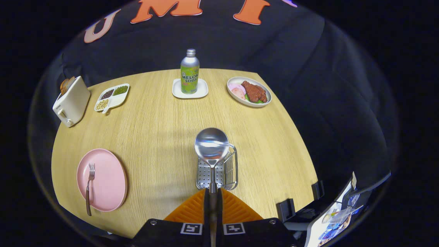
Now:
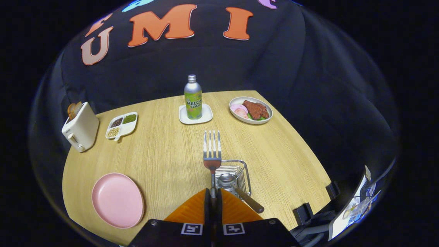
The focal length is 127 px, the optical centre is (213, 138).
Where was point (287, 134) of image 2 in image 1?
[282, 122]
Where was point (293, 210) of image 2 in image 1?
[277, 204]
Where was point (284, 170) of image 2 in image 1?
[273, 159]
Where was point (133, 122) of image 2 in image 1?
[124, 94]
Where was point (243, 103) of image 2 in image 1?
[242, 84]
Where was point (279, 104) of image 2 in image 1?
[279, 91]
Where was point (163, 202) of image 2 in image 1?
[147, 181]
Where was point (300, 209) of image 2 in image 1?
[283, 204]
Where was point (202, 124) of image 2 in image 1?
[196, 99]
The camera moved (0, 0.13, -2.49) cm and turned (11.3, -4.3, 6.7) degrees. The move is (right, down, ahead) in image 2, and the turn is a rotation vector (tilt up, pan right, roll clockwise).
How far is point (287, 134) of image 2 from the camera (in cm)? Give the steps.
Match in image 1: (282, 122)
Lens distortion: too large to triangulate
Depth ≈ 47.5 cm
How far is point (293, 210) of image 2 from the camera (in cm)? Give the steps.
Match in image 1: (277, 204)
Lens distortion: too large to triangulate
Depth ≈ 25.3 cm
